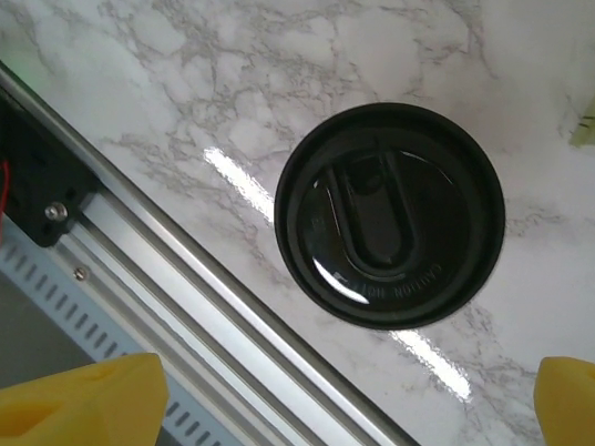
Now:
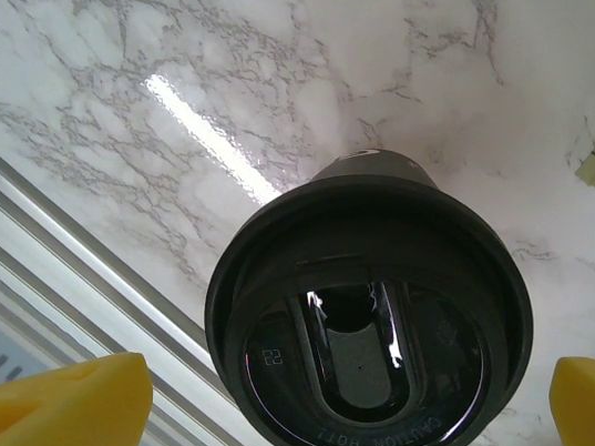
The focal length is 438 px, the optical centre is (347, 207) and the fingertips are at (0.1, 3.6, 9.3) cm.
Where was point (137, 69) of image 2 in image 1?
[223, 99]
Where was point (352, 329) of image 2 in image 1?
[370, 193]
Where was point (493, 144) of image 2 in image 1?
[495, 126]
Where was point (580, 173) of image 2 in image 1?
[572, 142]
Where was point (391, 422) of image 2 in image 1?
[404, 268]
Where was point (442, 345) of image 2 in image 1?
[432, 202]
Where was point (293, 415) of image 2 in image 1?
[334, 270]
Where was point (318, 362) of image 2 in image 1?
[349, 219]
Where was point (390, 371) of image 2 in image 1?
[399, 224]
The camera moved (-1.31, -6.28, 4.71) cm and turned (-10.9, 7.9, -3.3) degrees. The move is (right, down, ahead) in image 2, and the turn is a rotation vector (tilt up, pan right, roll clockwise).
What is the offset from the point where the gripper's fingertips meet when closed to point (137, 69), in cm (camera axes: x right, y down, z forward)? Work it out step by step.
Match in image 1: (223, 99)
Lens distortion: small
With the camera's turn undone = (223, 99) rotated by (10.9, -7.9, 3.3) degrees = (153, -14)
Disparity in y = -14 - 69 = -83 px
Pixels from centre = -14 - 207 = -221 px
Depth = (focal length * move down - pixels from centre * move ahead) / disparity = (438 * (-6.28) - (-221) * 4.71) / (-83) = (-2750.64 - (-1040.91)) / (-83) = -1709.73 / (-83) = 20.6 cm
Right of the camera ≈ -10.0 cm
Down from the camera ≈ -6.6 cm
From the fingertips = (right, down, depth) - fingertips = (-10.0, -6.6, 20.6) - (0.1, 3.6, 9.3) = (-10.1, -10.2, 11.3) cm
Between the fingers? no
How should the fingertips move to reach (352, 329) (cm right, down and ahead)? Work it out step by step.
Match in image 1: (370, 193)
Lens distortion: small
With the camera's turn undone = (370, 193) rotated by (10.9, -7.9, 3.3) degrees = (312, 107)
Disparity in y = 107 - 329 = -222 px
Pixels from centre = 107 - 207 = -100 px
Depth = (focal length * move down - pixels from centre * move ahead) / disparity = (438 * (-6.28) - (-100) * 4.71) / (-222) = (-2750.64 - (-471)) / (-222) = -2279.64 / (-222) = 10.3 cm
Right of the camera = (x - centre x) * depth / focal length = (352 - 347) * 10.3 / 438 = 0.1 cm
Down from the camera = (y - centre y) * depth / focal length = (329 - 207) * 10.3 / 438 = 2.9 cm
From the fingertips = (right, down, depth) - fingertips = (0.1, 2.9, 10.3) - (0.1, 3.6, 9.3) = (0.0, -0.7, 1.0) cm
Between the fingers? maybe
